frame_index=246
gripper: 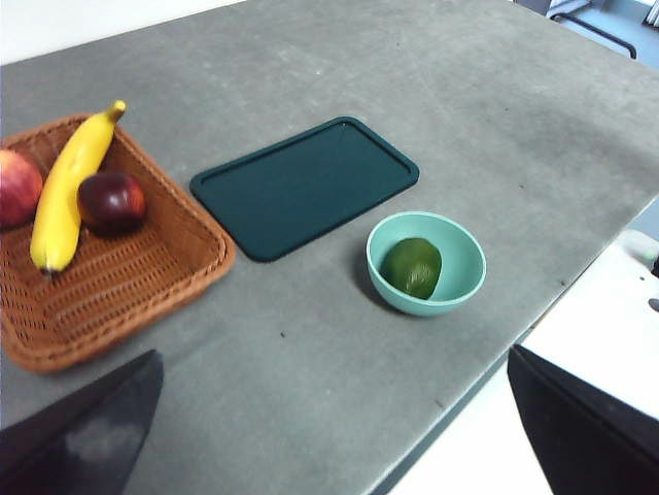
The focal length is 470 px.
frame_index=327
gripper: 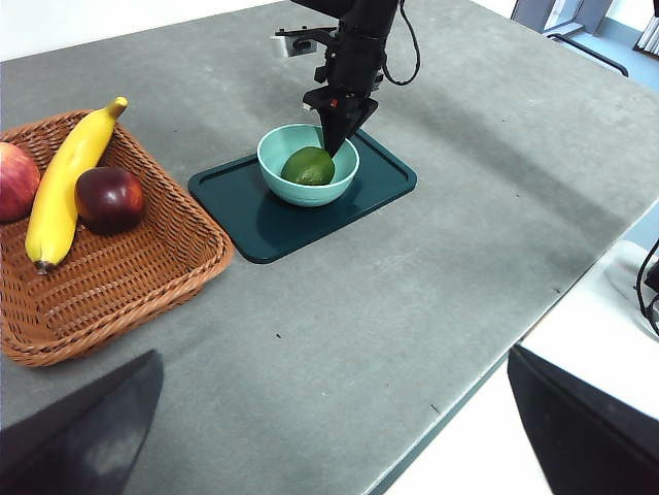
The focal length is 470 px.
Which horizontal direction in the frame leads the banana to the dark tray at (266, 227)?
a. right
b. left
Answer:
a
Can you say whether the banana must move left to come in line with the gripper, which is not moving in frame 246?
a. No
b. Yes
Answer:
a
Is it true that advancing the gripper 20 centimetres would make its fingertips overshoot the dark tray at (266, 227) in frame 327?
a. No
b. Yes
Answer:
a
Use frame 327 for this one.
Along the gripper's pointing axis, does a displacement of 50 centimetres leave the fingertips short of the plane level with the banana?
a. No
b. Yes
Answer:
a
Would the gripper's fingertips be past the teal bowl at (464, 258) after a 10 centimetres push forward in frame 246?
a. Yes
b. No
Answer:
b
